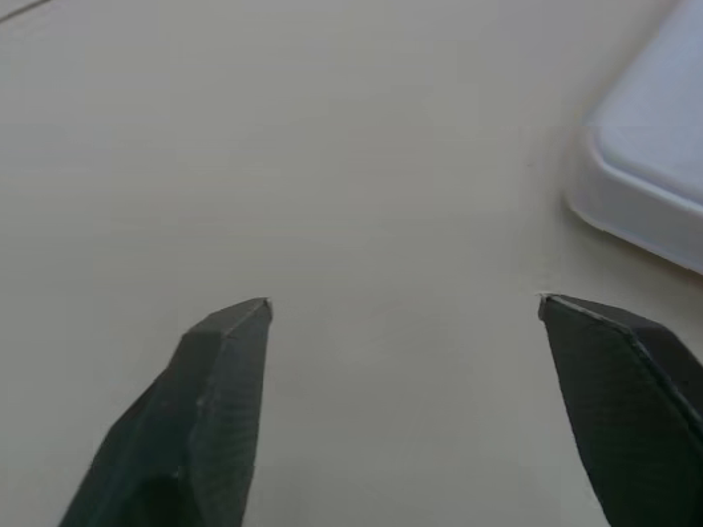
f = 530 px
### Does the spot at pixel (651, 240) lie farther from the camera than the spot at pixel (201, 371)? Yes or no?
yes

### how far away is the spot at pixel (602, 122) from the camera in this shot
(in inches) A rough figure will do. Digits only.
6

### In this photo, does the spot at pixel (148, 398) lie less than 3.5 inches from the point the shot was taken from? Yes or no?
yes

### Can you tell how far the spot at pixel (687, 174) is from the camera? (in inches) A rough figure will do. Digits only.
6

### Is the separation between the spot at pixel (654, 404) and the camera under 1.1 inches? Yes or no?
no

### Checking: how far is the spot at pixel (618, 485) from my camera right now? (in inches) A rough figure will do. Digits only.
3

